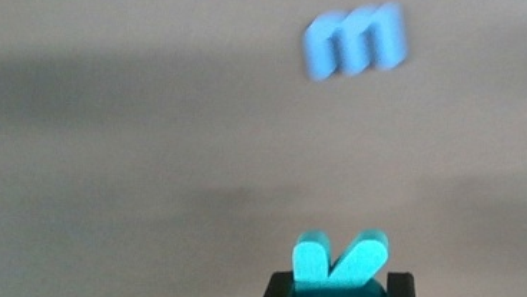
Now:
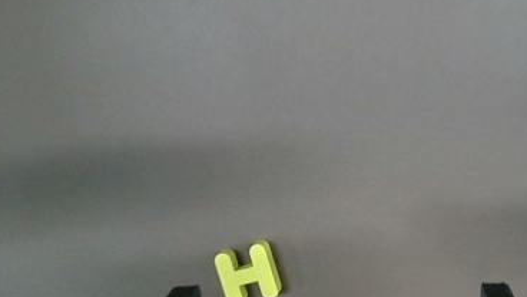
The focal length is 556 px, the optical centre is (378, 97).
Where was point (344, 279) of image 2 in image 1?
out of view
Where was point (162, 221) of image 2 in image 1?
[28, 282]
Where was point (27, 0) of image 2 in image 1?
out of view
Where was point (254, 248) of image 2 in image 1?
out of view
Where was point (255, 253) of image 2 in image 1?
out of view
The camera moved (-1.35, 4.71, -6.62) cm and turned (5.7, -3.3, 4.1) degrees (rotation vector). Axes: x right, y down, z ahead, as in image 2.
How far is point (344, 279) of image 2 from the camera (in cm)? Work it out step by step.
Match in image 1: out of view, so can't triangulate
Depth ≈ 30.5 cm
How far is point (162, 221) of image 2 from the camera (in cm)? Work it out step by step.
Match in image 1: (28, 282)
Lens distortion: small
Without the rotation = (28, 282) rotated by (-5.7, 3.3, -4.1) degrees = (74, 362)
Parallax in y = 362 - 221 = 141 px
Pixels from centre = 362 - 97 = 265 px
Depth = (focal length * move down - pixels from centre * move ahead) / parallax = (556 * 4.71 - 265 * (-6.62)) / 141 = (2618.76 - (-1754.3)) / 141 = 4373.06 / 141 = 31.0 cm
